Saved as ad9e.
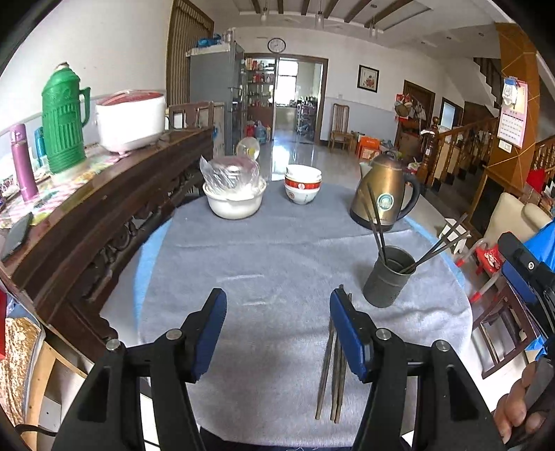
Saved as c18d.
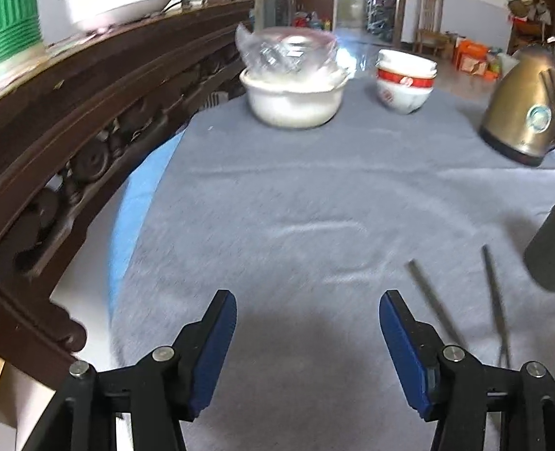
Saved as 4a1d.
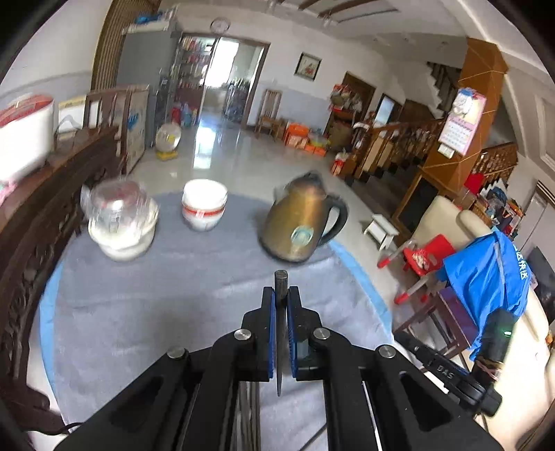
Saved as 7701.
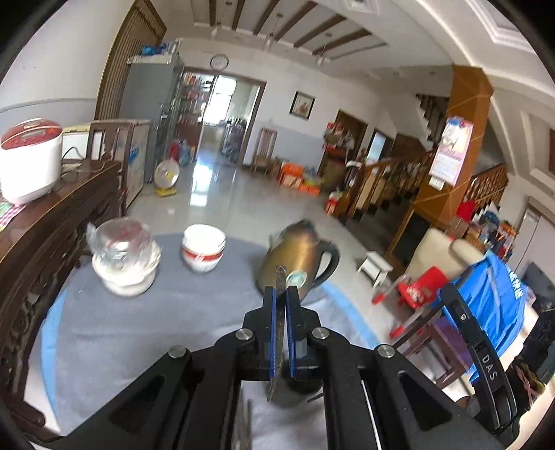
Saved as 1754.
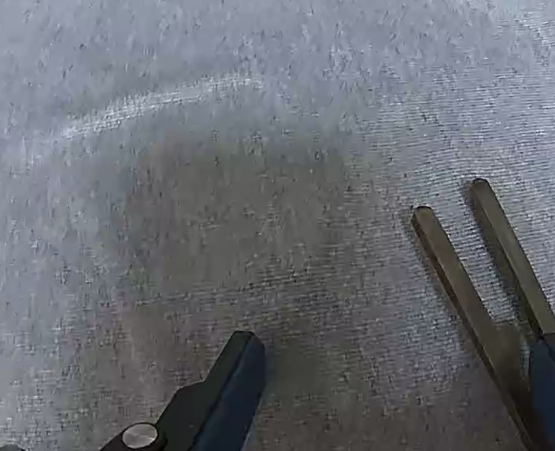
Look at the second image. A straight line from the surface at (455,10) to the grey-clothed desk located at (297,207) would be 472.0 centimeters long.
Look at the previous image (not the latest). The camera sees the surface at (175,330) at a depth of 39.8 centimeters.
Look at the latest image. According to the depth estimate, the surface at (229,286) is 13.5 centimeters from the camera.
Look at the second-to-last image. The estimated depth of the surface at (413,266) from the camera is 164.6 centimeters.
